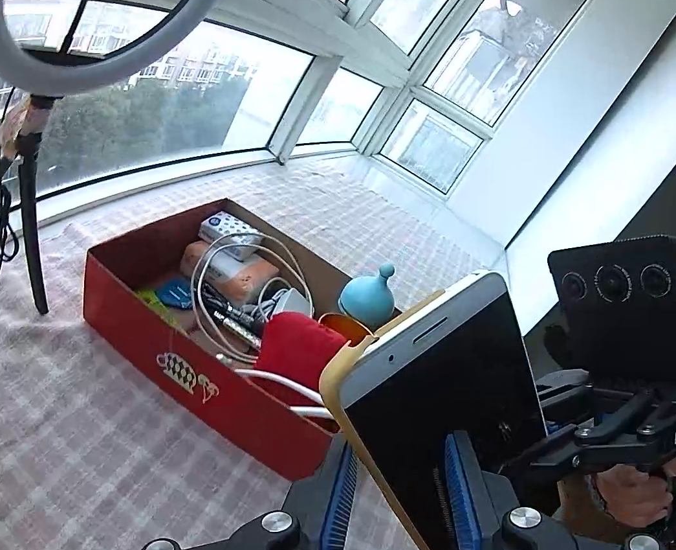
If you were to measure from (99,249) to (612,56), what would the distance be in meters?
1.808

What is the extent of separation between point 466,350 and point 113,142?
0.652 m

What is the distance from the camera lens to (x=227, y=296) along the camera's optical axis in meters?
0.490

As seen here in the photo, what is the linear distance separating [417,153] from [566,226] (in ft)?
2.694

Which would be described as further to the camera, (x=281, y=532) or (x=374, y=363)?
(x=374, y=363)

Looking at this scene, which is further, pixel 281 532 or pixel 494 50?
pixel 494 50

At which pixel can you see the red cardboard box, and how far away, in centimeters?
(200, 379), 32.5 centimeters

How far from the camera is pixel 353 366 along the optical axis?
107 millimetres

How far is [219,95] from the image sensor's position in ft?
2.431

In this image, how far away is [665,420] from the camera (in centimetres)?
11.4

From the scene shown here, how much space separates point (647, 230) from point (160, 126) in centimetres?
101.8

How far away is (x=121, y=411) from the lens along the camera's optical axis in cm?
31.6

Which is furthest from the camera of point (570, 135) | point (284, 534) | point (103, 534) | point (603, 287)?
point (570, 135)

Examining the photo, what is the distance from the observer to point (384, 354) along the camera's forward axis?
0.111 metres

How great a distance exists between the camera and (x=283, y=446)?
1.046ft

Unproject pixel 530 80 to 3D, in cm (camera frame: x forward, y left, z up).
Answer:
(141.0, -76.7, 87.2)

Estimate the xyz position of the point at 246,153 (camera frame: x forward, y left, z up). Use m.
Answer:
(0.970, 0.238, 0.313)

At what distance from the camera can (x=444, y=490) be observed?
0.383 ft
